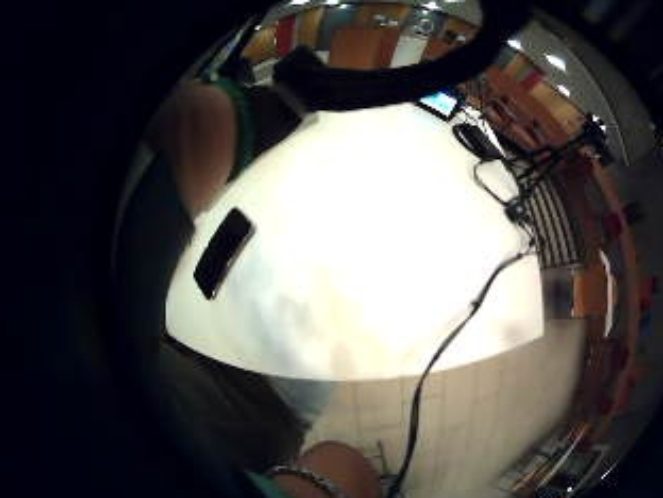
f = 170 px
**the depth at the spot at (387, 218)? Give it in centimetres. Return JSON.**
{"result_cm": 25.4}

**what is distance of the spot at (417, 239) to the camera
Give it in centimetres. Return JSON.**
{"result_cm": 24.0}

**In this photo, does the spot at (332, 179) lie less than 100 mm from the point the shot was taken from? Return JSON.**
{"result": false}

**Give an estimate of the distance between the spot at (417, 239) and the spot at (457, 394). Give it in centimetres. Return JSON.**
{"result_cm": 135.4}

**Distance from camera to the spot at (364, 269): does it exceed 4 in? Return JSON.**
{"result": true}

